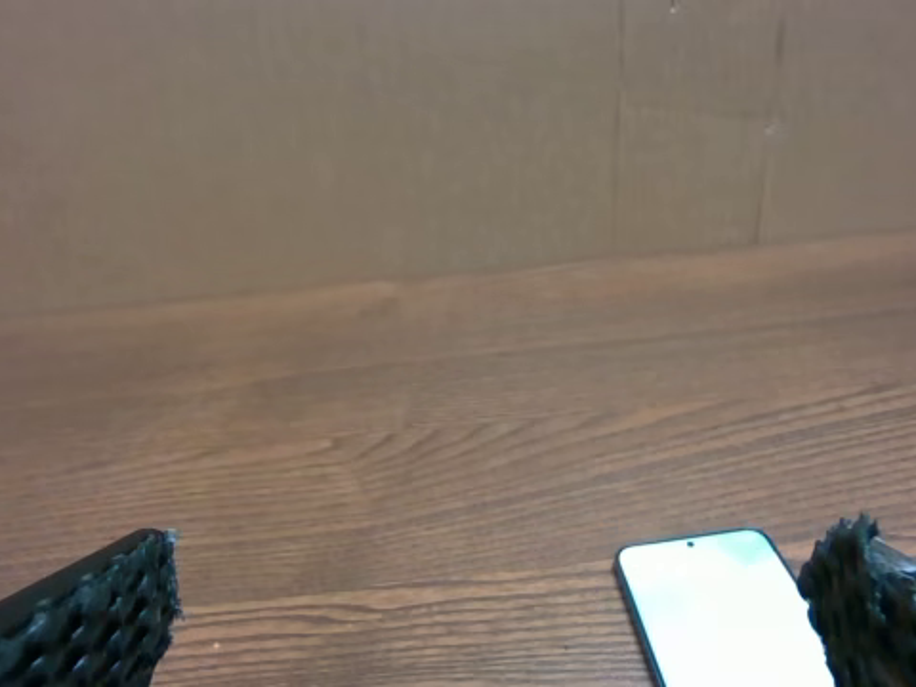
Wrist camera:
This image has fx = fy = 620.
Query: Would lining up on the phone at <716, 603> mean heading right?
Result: Yes.
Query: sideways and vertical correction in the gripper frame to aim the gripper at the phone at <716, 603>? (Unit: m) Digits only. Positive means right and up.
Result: (0.106, -0.148)
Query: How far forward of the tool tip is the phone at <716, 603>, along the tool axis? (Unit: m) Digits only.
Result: 0.122
